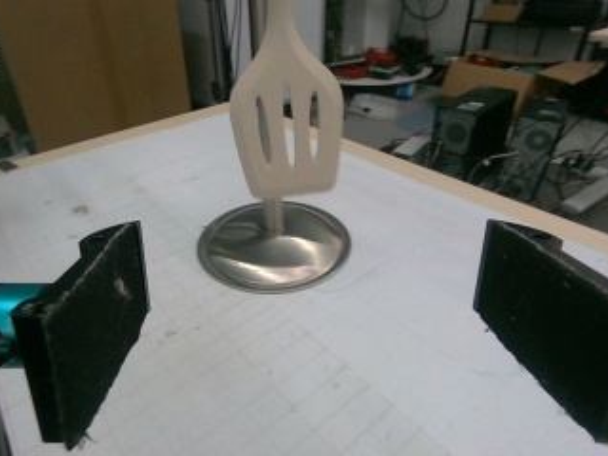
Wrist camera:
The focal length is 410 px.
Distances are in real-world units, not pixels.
The segment joining the spot at (x=12, y=143) and the spot at (x=436, y=156) has a length of 205.0 centimeters.
From the viewpoint of this photo, the spot at (x=436, y=156) is 178.2 centimeters away.
The distance of the spot at (x=436, y=54) from the spot at (x=227, y=337) is about 360.5 centimeters.
For the spot at (x=227, y=337) versus the spot at (x=436, y=54), closer to the camera is the spot at (x=227, y=337).
Measured from the camera, the closer of the spot at (x=272, y=388) and the spot at (x=12, y=143) is the spot at (x=272, y=388).
The spot at (x=325, y=394) has a depth from the camera of 26.6 centimeters.
The distance between the camera and the spot at (x=2, y=398) comes out to 25.5 centimeters.
